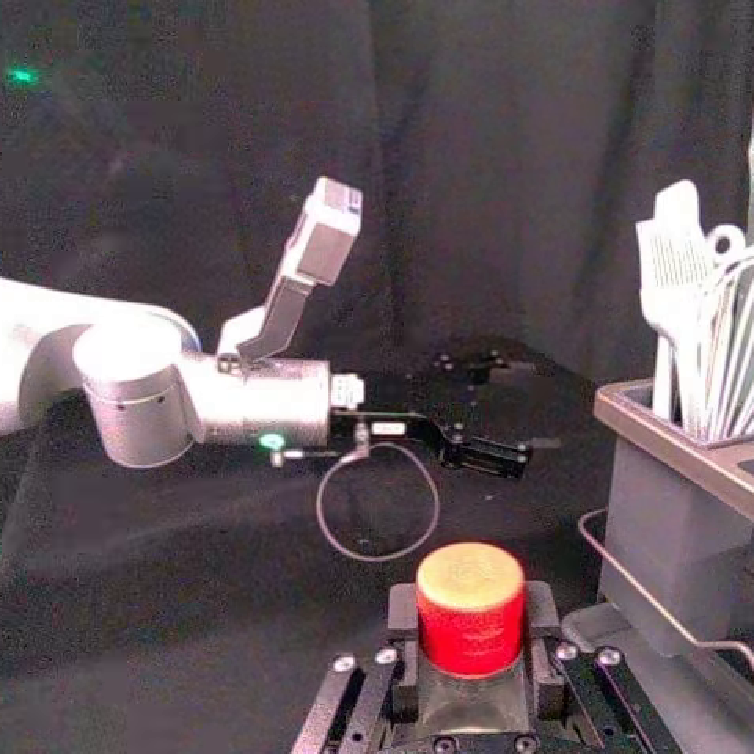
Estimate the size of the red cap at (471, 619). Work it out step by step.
Real size ≈ 2.9 cm
Endpoints: (471, 542), (471, 677)
Size in the image = 677 - 542 = 135 px
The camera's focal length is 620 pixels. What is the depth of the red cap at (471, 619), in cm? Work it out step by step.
Distance = focal length × real size / size in the image = 620 × 2.9 / 135 = 13.3 cm
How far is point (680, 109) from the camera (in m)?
0.797
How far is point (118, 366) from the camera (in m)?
0.357
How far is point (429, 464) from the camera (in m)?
0.564
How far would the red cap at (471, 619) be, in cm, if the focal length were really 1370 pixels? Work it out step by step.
Distance = focal length × real size / size in the image = 1370 × 2.9 / 135 = 29.4 cm
